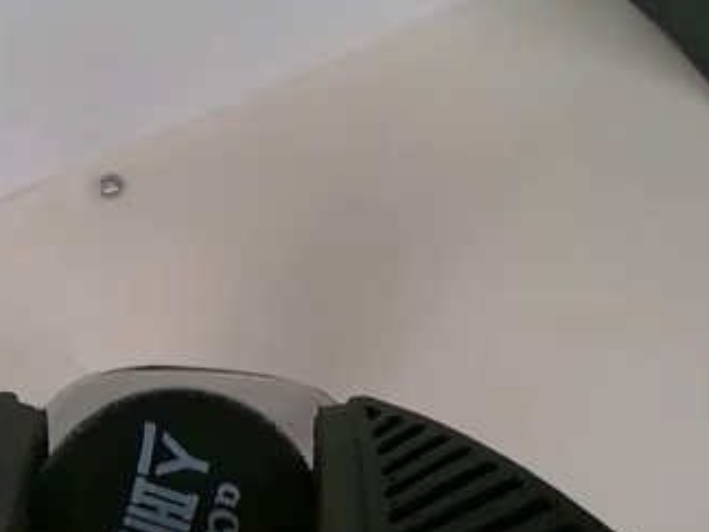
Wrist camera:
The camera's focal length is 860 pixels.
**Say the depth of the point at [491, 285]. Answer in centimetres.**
42.7 centimetres

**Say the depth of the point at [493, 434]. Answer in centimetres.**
39.1 centimetres

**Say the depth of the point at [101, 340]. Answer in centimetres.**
39.5 centimetres

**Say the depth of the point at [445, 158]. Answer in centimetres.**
46.0 centimetres

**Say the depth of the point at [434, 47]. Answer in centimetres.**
49.5 centimetres

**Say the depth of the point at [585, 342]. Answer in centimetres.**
41.7 centimetres

